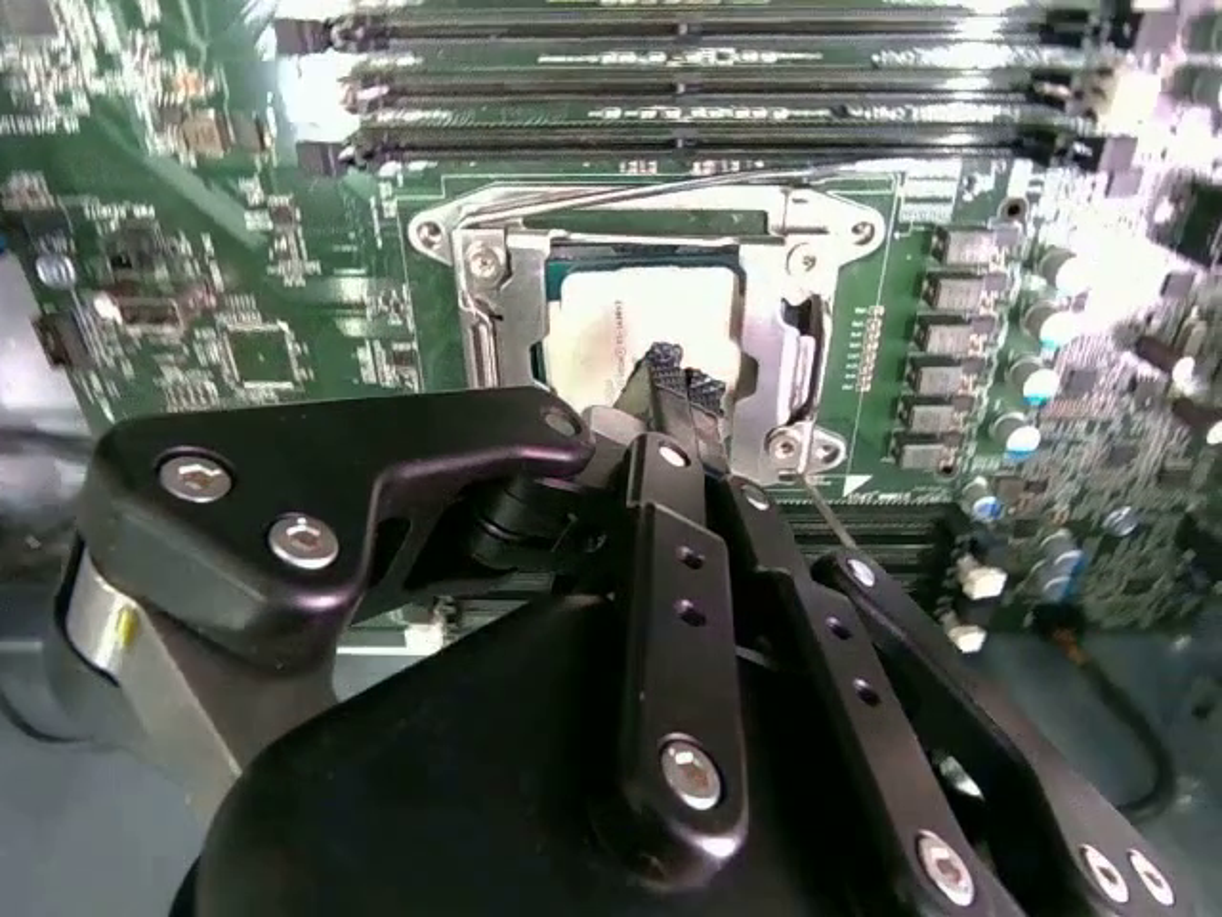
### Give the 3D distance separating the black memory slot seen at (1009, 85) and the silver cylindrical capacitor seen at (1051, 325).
Approximately 2.0 in.

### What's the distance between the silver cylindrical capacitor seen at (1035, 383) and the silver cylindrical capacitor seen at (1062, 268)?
1.1 in or so.

